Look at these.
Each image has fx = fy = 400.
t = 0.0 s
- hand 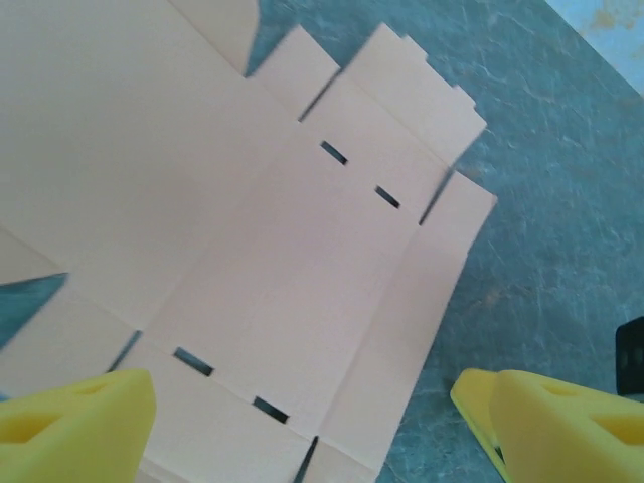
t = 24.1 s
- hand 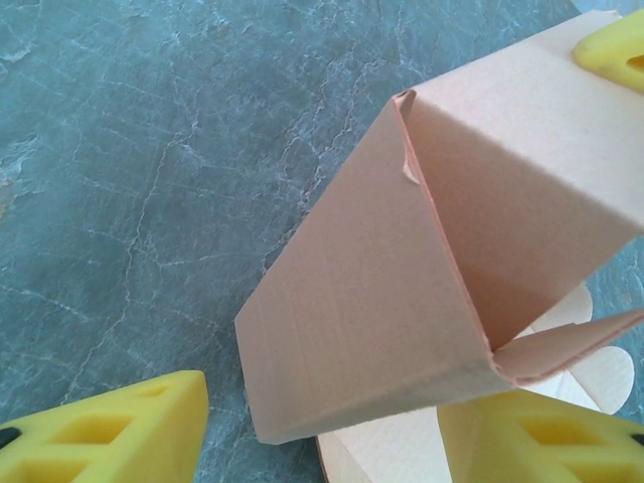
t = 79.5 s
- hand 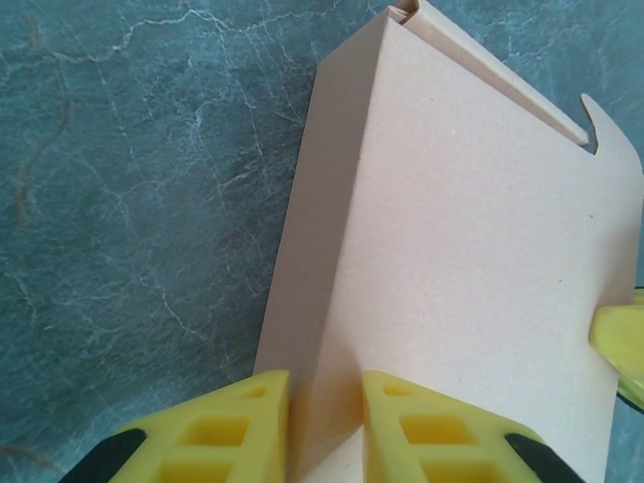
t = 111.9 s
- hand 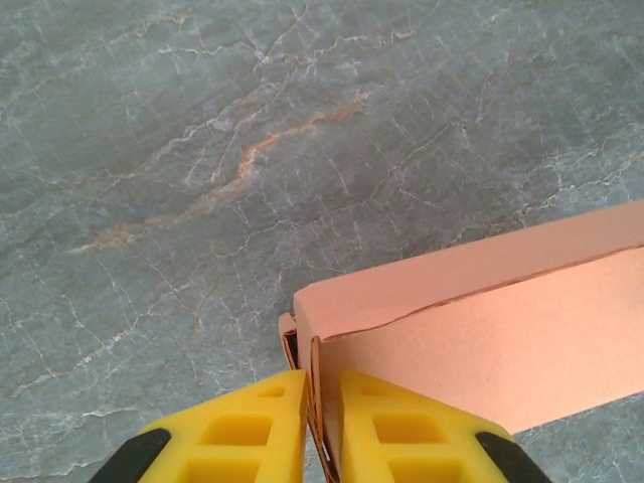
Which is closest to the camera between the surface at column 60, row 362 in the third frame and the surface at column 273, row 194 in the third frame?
The surface at column 60, row 362 in the third frame.

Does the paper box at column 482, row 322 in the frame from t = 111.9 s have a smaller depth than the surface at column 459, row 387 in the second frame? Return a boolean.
False

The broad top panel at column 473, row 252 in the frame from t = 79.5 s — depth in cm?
About 11.3 cm.

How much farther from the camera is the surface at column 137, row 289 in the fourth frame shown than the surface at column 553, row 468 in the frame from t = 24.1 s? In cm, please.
14.3 cm.

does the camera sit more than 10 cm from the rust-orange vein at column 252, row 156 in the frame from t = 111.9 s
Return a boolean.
True

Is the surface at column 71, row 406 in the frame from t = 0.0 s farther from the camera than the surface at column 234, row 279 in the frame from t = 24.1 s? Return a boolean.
False

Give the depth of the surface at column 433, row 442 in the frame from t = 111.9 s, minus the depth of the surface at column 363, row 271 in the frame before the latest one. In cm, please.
-2.5 cm.

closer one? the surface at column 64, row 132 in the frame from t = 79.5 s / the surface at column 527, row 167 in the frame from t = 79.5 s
The surface at column 64, row 132 in the frame from t = 79.5 s.

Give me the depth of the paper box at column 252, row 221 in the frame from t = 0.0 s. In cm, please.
About 21.7 cm.

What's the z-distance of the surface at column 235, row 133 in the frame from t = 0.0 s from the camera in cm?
About 22.0 cm.

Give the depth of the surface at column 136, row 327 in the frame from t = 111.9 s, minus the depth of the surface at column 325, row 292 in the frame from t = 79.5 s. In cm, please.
10.1 cm.

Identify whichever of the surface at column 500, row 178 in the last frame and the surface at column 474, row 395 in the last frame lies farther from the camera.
The surface at column 500, row 178 in the last frame.

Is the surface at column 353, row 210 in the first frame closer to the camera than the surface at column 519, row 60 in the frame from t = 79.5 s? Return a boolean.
False

